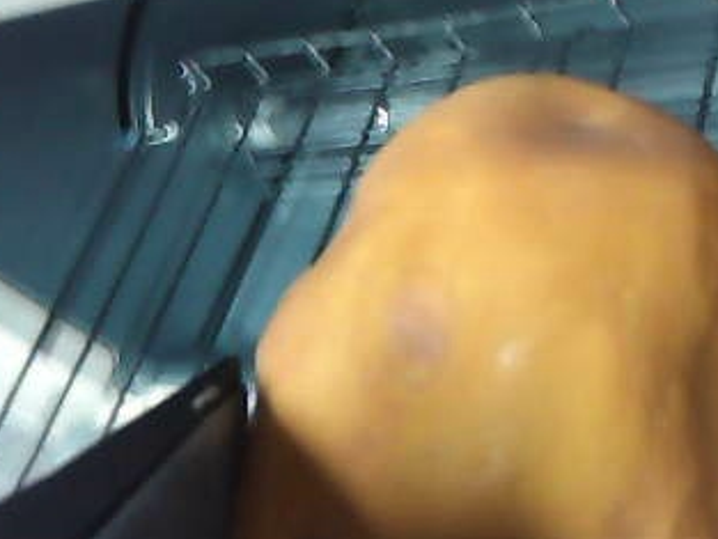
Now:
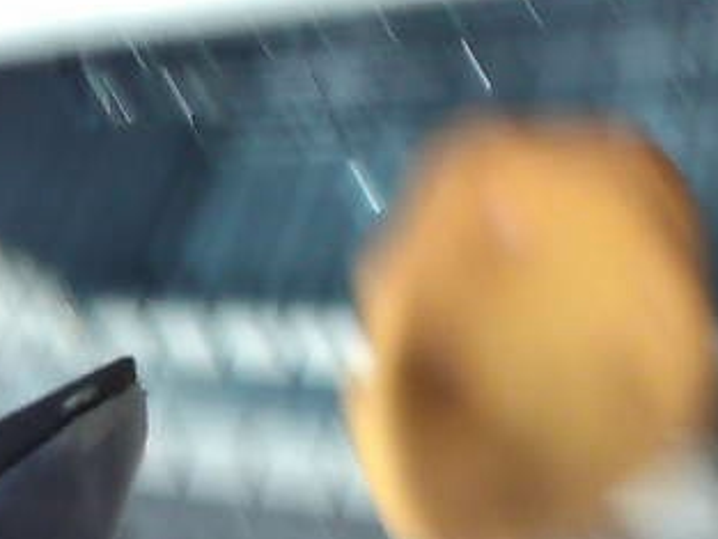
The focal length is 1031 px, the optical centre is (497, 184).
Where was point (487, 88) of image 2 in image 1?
hidden
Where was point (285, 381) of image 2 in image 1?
hidden
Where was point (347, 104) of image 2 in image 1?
hidden
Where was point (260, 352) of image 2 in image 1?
hidden
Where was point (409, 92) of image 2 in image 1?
hidden
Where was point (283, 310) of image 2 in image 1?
hidden
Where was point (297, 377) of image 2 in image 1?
hidden
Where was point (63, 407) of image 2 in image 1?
on the gripper
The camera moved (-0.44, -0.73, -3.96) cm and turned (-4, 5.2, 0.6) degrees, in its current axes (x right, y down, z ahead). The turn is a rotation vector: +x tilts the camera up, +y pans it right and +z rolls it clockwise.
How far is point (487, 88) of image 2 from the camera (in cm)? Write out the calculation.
Same point in image 1: hidden, so can't triangulate
Estimated depth ≈ 34.4 cm
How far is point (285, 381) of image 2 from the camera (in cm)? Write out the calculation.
Same point in image 1: hidden, so can't triangulate
Estimated depth ≈ 30.4 cm
